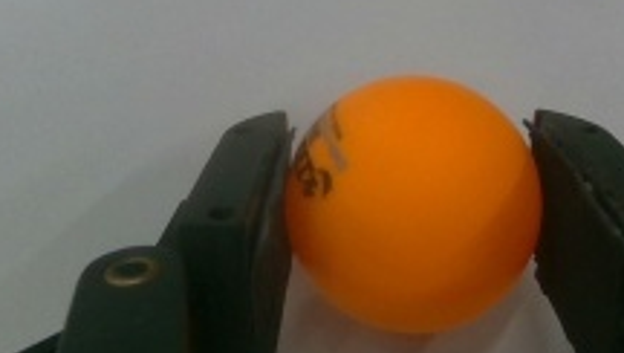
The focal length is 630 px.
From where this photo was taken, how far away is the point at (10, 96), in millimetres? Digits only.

131

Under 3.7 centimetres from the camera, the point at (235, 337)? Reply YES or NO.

NO

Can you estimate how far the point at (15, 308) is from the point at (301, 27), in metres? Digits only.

0.081

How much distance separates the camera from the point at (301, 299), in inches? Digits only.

4.4

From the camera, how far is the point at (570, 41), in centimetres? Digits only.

14.6

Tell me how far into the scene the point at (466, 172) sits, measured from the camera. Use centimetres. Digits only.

7.2

